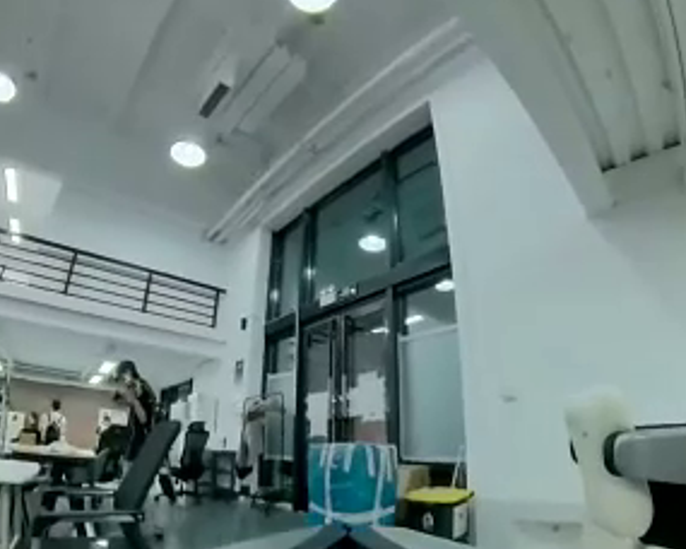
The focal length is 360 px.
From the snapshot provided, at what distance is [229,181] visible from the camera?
21.677ft

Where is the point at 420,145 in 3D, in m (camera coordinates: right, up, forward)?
(0.954, 1.645, 4.577)

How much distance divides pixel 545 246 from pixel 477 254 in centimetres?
57.1

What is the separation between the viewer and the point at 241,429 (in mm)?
4746

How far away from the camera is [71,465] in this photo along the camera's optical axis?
201.9 cm

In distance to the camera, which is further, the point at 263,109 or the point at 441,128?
the point at 263,109

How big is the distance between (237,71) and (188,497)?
5.902 meters

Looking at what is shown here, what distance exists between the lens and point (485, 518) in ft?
6.909

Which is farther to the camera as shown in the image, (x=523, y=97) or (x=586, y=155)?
(x=586, y=155)

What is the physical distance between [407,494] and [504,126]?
328.4cm

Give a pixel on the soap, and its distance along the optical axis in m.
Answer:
(617,509), 0.140 m

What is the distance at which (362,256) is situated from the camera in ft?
15.345

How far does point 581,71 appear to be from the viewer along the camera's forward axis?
1.717 m

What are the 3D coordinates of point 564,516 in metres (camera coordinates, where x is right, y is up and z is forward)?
(1.430, -1.479, 1.760)

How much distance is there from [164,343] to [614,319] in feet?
18.913

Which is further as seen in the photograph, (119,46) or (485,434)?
(119,46)

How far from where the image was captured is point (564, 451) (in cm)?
196.8

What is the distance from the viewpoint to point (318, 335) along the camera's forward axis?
4789 mm
